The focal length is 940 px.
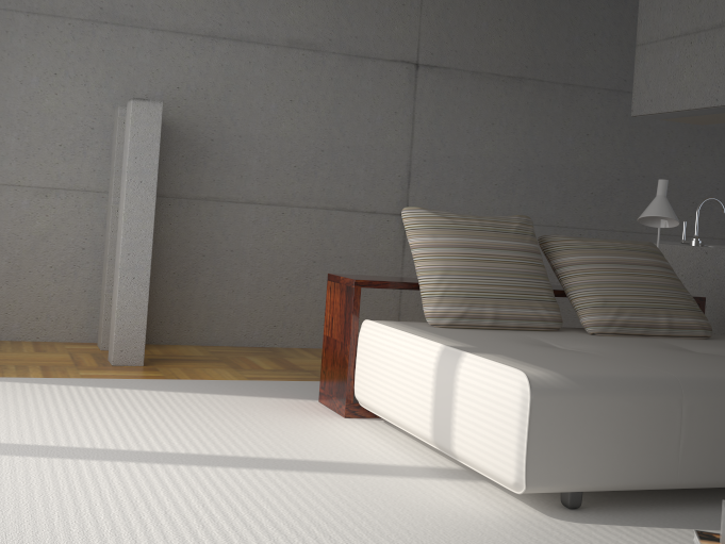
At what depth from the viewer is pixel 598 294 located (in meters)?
5.06

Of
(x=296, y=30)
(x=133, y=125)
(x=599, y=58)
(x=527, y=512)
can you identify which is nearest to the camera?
(x=527, y=512)

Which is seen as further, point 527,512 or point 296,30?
point 296,30

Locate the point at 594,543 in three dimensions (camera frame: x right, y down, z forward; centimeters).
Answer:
(77, 91, 328)

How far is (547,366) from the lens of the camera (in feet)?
12.1

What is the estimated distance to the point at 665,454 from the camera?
369cm

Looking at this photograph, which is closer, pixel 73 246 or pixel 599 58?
pixel 73 246

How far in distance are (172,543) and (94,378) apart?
2.69 m

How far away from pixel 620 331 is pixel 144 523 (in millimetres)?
2857

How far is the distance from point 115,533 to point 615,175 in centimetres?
638

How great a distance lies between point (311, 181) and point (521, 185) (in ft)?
6.13

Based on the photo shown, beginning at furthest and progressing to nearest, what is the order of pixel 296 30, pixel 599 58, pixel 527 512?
pixel 599 58 → pixel 296 30 → pixel 527 512

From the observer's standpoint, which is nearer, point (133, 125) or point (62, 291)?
point (133, 125)

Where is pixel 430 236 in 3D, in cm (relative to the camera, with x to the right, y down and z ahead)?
(35, -18, 492)

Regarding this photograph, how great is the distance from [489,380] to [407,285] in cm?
139

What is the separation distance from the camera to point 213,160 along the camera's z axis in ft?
22.8

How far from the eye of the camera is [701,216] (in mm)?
8716

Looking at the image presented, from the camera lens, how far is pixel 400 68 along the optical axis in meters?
7.48

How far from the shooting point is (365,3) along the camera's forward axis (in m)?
7.32

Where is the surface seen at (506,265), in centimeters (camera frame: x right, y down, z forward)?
(74, -4, 494)

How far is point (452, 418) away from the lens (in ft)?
12.8

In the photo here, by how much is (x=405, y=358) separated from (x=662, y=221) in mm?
2407

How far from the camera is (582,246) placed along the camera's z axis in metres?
5.30
